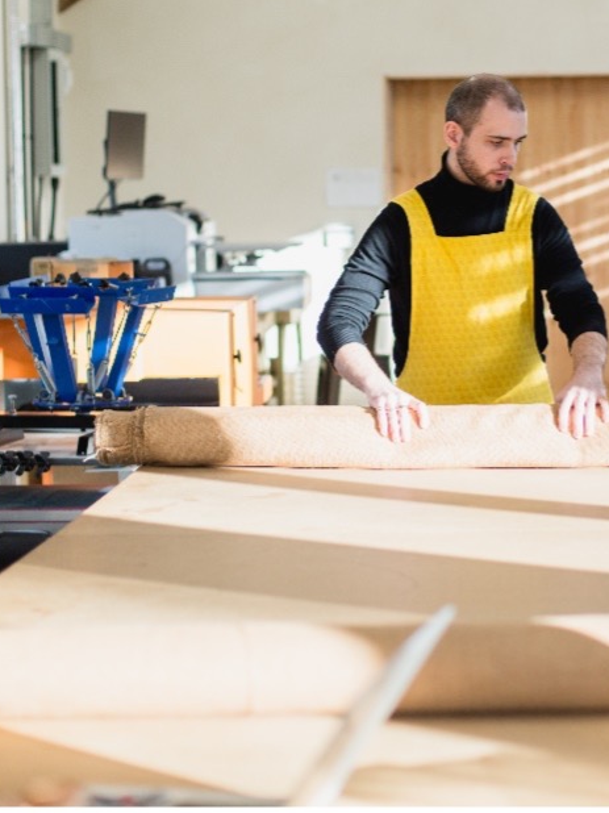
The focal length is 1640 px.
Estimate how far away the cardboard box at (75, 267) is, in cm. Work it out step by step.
Endpoints: (29, 267), (134, 267)
Physical size ≈ 37.4 cm
Size in pixels = 134 − 29 = 105 px
Depth = focal length × physical size / size in pixels = 1640 × 37.4 / 105 = 584.2 cm
